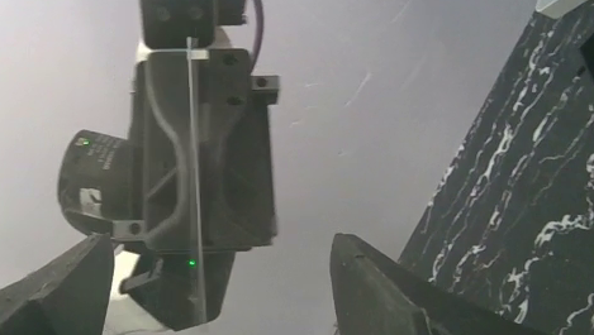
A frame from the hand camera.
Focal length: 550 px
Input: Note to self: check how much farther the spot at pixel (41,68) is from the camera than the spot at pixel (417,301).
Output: About 0.635 meters.
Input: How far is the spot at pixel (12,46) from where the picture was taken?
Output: About 0.718 meters.
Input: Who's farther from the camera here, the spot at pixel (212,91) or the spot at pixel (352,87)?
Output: The spot at pixel (352,87).
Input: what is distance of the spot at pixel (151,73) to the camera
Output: About 0.266 meters.
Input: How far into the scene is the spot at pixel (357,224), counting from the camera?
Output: About 0.845 meters.
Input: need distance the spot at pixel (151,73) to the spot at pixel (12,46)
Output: About 0.569 meters.
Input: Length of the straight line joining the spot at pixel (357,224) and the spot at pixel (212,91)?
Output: About 0.608 meters.
